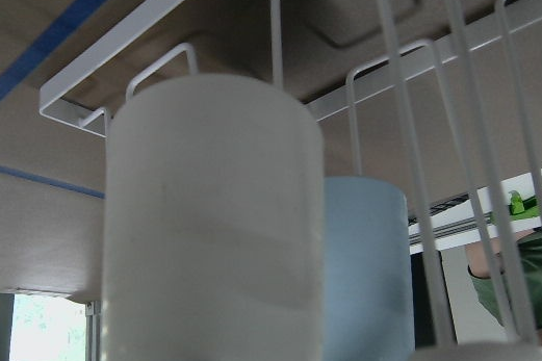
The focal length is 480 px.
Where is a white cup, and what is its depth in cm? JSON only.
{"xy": [212, 259], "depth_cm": 11.5}
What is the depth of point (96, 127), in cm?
28.1
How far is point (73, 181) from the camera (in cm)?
37.2
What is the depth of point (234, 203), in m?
0.12
